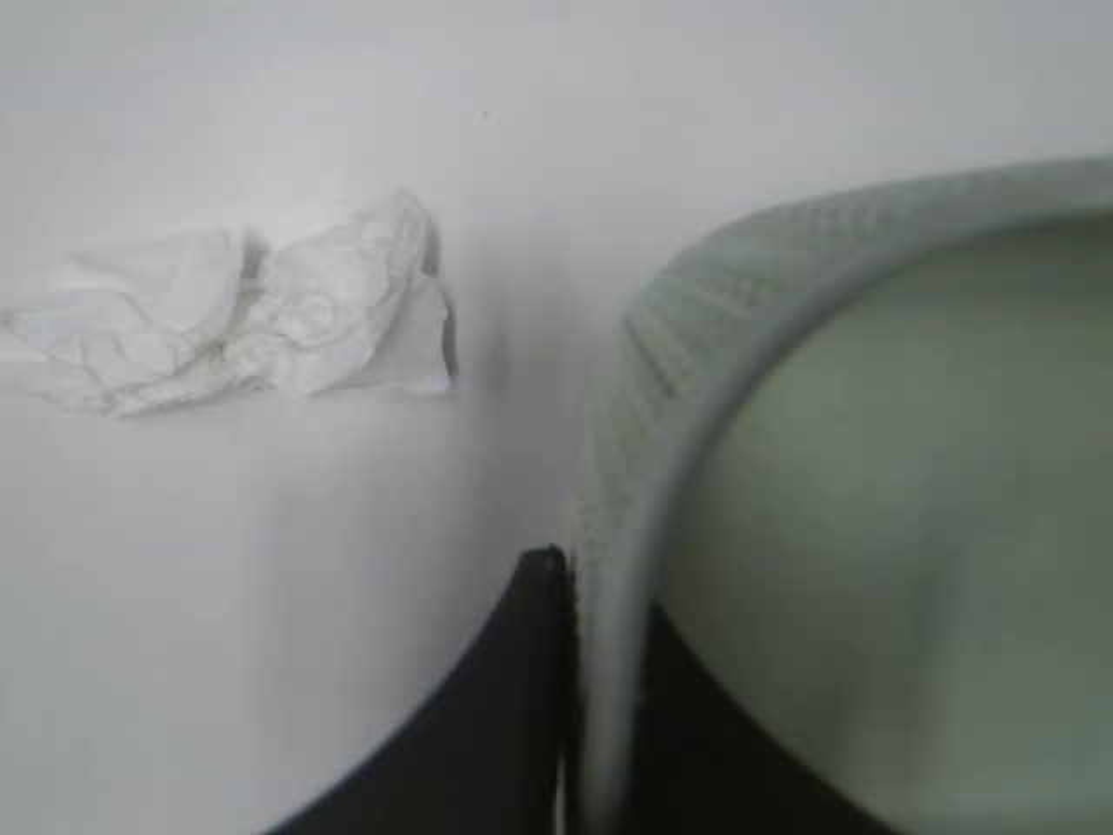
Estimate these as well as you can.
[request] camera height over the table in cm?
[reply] 21.7 cm
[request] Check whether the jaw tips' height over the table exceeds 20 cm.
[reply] no
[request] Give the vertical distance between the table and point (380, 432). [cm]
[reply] 0.0 cm
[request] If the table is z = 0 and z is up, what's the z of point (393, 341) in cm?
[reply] 2.6 cm
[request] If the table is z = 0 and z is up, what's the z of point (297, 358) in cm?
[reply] 1.8 cm
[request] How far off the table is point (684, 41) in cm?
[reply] 0.0 cm
